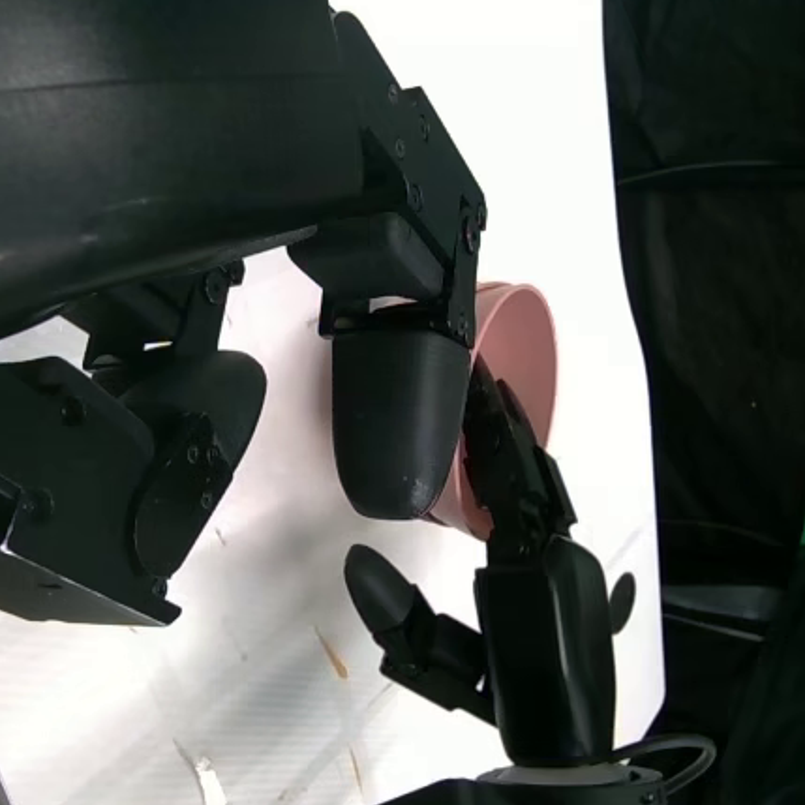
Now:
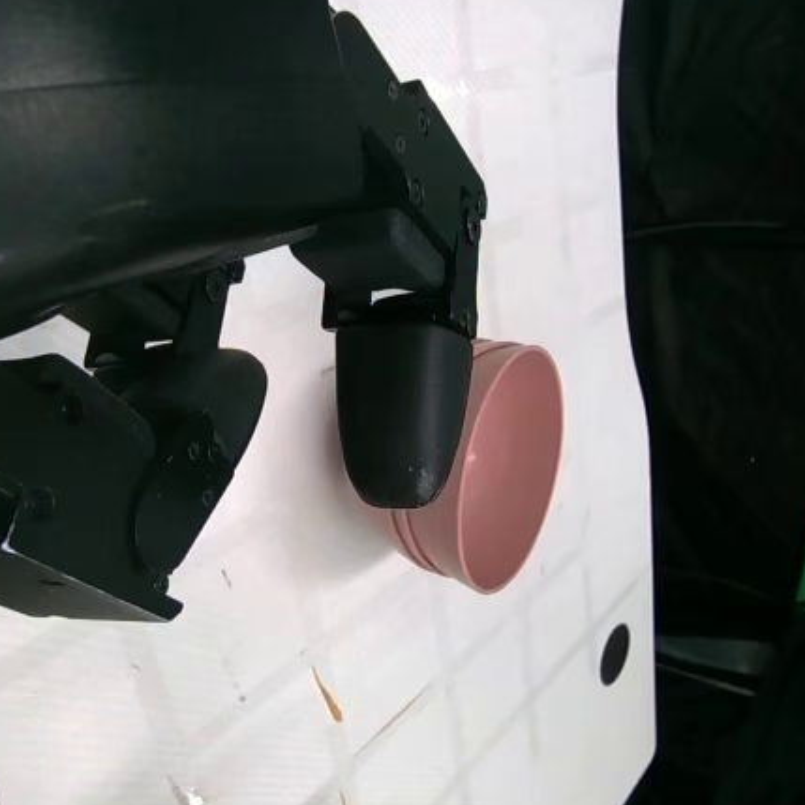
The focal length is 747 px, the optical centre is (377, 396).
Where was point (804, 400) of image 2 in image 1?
[804, 342]
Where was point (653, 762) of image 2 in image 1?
[663, 710]
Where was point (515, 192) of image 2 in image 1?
[500, 133]
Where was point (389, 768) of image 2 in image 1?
[398, 723]
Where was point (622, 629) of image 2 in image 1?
[627, 578]
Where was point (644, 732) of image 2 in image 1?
[653, 684]
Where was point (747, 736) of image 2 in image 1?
[756, 679]
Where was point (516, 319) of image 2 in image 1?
[508, 266]
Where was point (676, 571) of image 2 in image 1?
[680, 520]
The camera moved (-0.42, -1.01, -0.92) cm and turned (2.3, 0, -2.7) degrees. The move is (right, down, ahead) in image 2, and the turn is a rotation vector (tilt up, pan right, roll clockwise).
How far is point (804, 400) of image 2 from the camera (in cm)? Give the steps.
Match in image 1: (804, 342)
Lens distortion: small
Without the rotation = (804, 342) rotated by (-2.3, 0, 2.7) degrees = (805, 392)
Disparity in y = 392 - 400 = -8 px, too small to triangulate
Estimated depth ≈ 87.8 cm
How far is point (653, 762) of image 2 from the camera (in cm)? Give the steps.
Match in image 1: (663, 710)
Lens distortion: small
Without the rotation = (663, 710) rotated by (-2.3, 0, 2.7) degrees = (652, 759)
Disparity in y = 759 - 762 = -3 px, too small to triangulate
Estimated depth ≈ 92.2 cm
